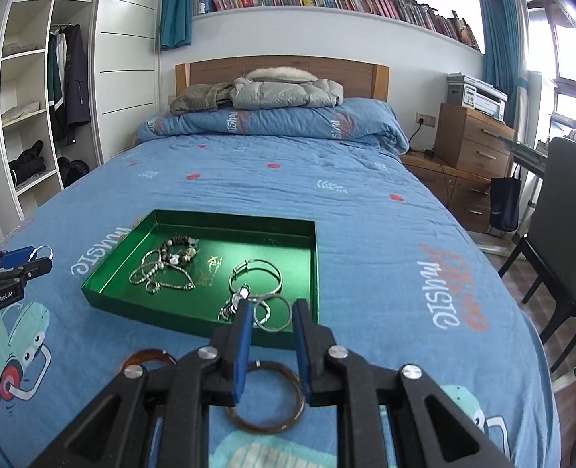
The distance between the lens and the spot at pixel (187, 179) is 64.1 centimetres.
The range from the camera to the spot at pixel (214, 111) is 120.5 centimetres.
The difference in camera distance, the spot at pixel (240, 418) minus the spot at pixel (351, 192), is -46.1 centimetres.
